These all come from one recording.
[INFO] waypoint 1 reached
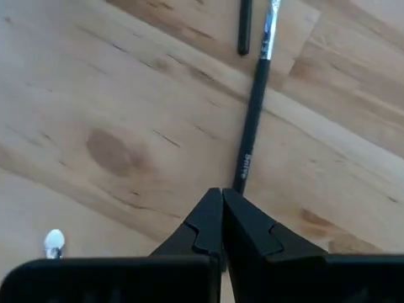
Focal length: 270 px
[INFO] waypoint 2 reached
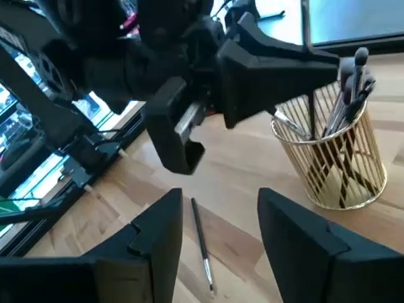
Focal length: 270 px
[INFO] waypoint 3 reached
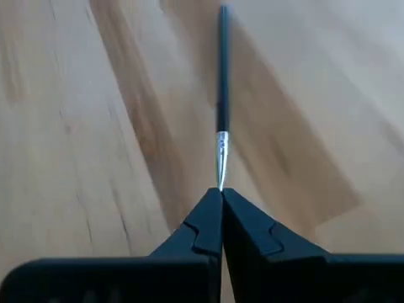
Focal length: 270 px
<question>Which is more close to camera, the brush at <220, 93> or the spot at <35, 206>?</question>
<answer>spot at <35, 206></answer>
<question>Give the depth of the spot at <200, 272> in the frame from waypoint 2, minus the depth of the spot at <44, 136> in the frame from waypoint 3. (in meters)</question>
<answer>0.173</answer>
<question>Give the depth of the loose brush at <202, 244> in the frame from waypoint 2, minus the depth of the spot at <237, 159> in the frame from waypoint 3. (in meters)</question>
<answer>0.195</answer>
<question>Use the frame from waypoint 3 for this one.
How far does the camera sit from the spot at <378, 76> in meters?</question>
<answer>0.165</answer>
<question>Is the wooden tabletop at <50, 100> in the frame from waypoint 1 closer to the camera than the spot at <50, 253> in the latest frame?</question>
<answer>no</answer>
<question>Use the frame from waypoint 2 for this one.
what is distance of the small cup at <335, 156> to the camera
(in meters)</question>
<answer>0.231</answer>
